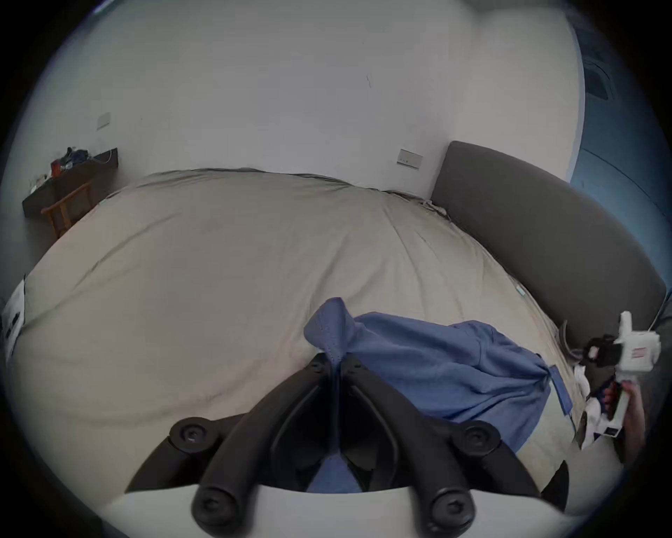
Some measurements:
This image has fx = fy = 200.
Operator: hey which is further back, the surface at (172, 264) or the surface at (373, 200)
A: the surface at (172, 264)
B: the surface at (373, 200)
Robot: B
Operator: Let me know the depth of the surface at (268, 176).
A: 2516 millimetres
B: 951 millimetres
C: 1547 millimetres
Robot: B
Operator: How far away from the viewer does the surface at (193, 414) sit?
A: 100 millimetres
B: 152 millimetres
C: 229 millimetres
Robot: B
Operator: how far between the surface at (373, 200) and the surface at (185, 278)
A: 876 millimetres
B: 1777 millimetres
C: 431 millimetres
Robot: A
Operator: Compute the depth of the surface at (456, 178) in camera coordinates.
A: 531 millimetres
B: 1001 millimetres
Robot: B
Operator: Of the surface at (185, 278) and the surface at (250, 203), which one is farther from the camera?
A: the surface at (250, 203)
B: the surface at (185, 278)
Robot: A
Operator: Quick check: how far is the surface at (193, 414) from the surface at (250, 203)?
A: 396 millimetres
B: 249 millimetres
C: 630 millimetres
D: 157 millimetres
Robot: C
